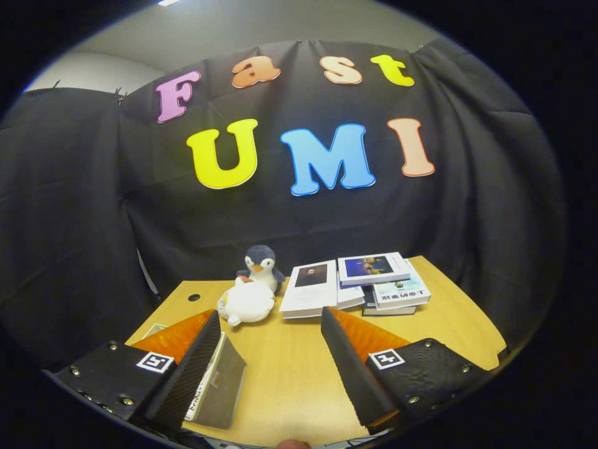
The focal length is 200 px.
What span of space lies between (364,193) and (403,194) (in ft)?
0.624

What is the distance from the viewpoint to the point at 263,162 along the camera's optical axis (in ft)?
2.671

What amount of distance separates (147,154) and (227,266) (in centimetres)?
81.7

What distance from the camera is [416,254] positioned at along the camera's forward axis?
88.2 cm

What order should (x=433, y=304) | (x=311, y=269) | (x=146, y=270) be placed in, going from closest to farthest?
(x=433, y=304)
(x=311, y=269)
(x=146, y=270)

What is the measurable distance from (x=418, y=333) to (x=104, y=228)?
1.416m

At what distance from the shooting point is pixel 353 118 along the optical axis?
75.0cm

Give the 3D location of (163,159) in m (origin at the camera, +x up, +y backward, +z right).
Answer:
(0.386, -0.814, -0.662)

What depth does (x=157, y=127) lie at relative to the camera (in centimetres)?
76.8

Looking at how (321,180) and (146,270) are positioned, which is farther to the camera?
(146,270)

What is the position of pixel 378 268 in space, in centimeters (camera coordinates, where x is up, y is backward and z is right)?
(-16.2, -63.0, 26.7)

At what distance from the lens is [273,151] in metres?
0.801

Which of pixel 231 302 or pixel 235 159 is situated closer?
pixel 231 302

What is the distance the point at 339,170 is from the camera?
2.661 ft

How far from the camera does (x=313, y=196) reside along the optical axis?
843 millimetres

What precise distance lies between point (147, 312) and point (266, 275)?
37.33 inches

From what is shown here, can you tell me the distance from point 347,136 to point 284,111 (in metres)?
0.291

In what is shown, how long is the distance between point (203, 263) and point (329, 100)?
1.082m

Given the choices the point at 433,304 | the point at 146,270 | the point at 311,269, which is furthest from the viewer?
the point at 146,270

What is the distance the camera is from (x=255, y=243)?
905 millimetres

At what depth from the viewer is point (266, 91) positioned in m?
0.730

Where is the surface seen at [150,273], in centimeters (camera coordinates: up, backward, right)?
(-34.3, -98.2, -90.4)
